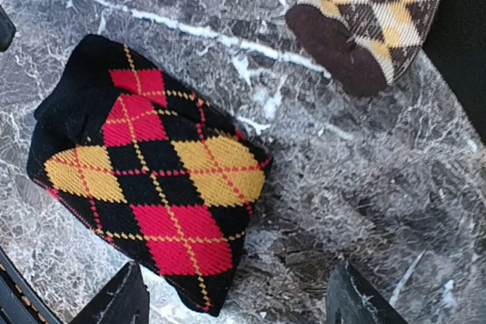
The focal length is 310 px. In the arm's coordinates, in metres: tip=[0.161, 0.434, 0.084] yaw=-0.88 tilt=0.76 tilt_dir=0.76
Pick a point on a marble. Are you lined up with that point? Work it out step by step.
Marble: pixel (386, 179)
Going straight down, the gripper lands at: (246, 279)
Offset right in the image: about 0.081 m
Offset up in the image: about 0.051 m
Image right, in the arm's axes = (cos(yaw), sin(yaw)) = (cos(-0.88), sin(-0.88)) = (0.637, -0.771)
Image up, in the arm's axes = (-sin(yaw), cos(yaw)) = (0.771, 0.637)
Move = offset right * image right + offset up * image up = 0.081 * (0.637, -0.771) + 0.051 * (0.771, 0.637) = (0.091, -0.030) m
Target = tip + move = (0.161, 0.434) + (0.091, -0.030) = (0.252, 0.404) m
Distance to move = sqrt(0.091^2 + (-0.030)^2) = 0.096 m
Lined up (within 0.02 m)? 0.096 >= 0.02, so no
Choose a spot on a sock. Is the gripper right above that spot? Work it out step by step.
Sock: pixel (362, 22)
Going straight down, the gripper lands at: (246, 279)
Offset right in the image: about 0.077 m
Offset up in the image: about 0.144 m
Image right, in the arm's axes = (cos(yaw), sin(yaw)) = (cos(-0.88), sin(-0.88)) = (0.637, -0.771)
Image up, in the arm's axes = (-sin(yaw), cos(yaw)) = (0.771, 0.637)
Move = offset right * image right + offset up * image up = 0.077 * (0.637, -0.771) + 0.144 * (0.771, 0.637) = (0.160, 0.032) m
Target = tip + move = (0.161, 0.434) + (0.160, 0.032) = (0.321, 0.466) m
Distance to move = sqrt(0.160^2 + 0.032^2) = 0.163 m
Lined up (within 0.02 m)? 0.163 >= 0.02, so no
